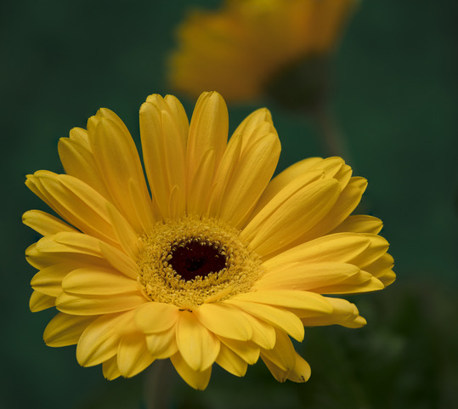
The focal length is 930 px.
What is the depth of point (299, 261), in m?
0.220
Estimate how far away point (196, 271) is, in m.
0.247
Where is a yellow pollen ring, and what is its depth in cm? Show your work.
Position in the image: (200, 286)
Edge pixels: (137, 262), (260, 264)
Apparent size = sqrt((260 - 137)^2 + (264 - 262)^2) = 123 px
Real size: about 3.2 cm
Distance = focal length * real size / apparent size = 930 * 3.2 / 123 = 24.2 cm
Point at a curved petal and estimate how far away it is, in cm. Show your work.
Position in the image: (121, 167)
Edge pixels: (98, 110), (144, 230)
Apparent size = sqrt((144 - 98)^2 + (230 - 110)^2) = 129 px
Real size: about 3.0 cm
Distance = focal length * real size / apparent size = 930 * 3.0 / 129 = 21.6 cm
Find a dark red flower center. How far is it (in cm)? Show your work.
Position in the image: (196, 260)
Edge pixels: (168, 261), (225, 259)
Apparent size = sqrt((225 - 168)^2 + (261 - 259)^2) = 57 px
Real size: about 1.5 cm
Distance = focal length * real size / apparent size = 930 * 1.5 / 57 = 24.5 cm
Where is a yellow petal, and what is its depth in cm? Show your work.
Position in the image: (319, 278)
Edge pixels: (261, 278), (378, 280)
Apparent size = sqrt((378 - 261)^2 + (280 - 278)^2) = 117 px
Real size: about 2.6 cm
Distance = focal length * real size / apparent size = 930 * 2.6 / 117 = 20.7 cm
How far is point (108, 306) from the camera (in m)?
0.204
